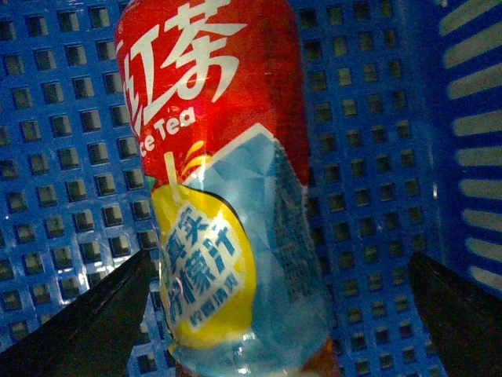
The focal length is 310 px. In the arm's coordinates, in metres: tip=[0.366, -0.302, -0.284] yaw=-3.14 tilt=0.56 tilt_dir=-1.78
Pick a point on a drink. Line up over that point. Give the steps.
Drink: at (212, 70)
Where the gripper would land: (275, 262)
Offset right in the image ≈ -0.021 m
Offset up in the image ≈ 0.054 m
Image right, in the arm's axes = (cos(yaw), sin(yaw)) = (cos(-3.14), sin(-3.14)) = (-1.000, -0.002)
Image up, in the arm's axes = (-sin(yaw), cos(yaw)) = (0.002, -1.000)
Move = offset right × image right + offset up × image up = -0.021 × (-1.000, -0.002) + 0.054 × (0.002, -1.000) = (0.021, -0.054) m
Target = tip + move = (0.366, -0.302) + (0.021, -0.054) = (0.387, -0.356) m
Length of the move = √(0.021² + (-0.054)²) = 0.058 m
Lined up already (within 0.02 m)? 0.058 ≥ 0.02, so no
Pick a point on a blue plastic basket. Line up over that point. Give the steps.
Blue plastic basket: at (401, 184)
Where the gripper would land: (275, 262)
Offset right in the image ≈ 0.073 m
Offset up in the image ≈ 0.028 m
Image right, in the arm's axes = (cos(yaw), sin(yaw)) = (cos(-3.14), sin(-3.14)) = (-1.000, -0.002)
Image up, in the arm's axes = (-sin(yaw), cos(yaw)) = (0.002, -1.000)
Move = offset right × image right + offset up × image up = 0.073 × (-1.000, -0.002) + 0.028 × (0.002, -1.000) = (-0.073, -0.028) m
Target = tip + move = (0.366, -0.302) + (-0.073, -0.028) = (0.293, -0.330) m
Length of the move = √((-0.073)² + (-0.028)²) = 0.078 m
Lined up already (within 0.02 m)? 0.078 ≥ 0.02, so no
